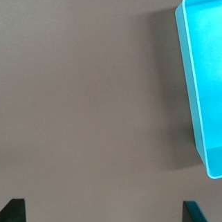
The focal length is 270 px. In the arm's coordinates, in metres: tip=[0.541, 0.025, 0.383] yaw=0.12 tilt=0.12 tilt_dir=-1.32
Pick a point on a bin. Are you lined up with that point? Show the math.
Bin: at (191, 79)
Where the gripper would land: (113, 93)
Gap right in the image ≈ 0.137 m
Gap up in the image ≈ 0.036 m
Image right, in the arm's axes = (cos(yaw), sin(yaw)) = (cos(0.12), sin(0.12)) = (0.993, 0.120)
Image up, in the arm's axes = (-sin(yaw), cos(yaw)) = (-0.120, 0.993)
Move = gap right × image right + gap up × image up = 0.137 × (0.993, 0.120) + 0.036 × (-0.120, 0.993) = (0.132, 0.052) m
New position = tip + move = (0.541, 0.025) + (0.132, 0.052) = (0.673, 0.077) m
Length of the move = √(0.132² + 0.052²) = 0.142 m
Lined up (within 0.02 m)? 0.142 ≥ 0.02, so no
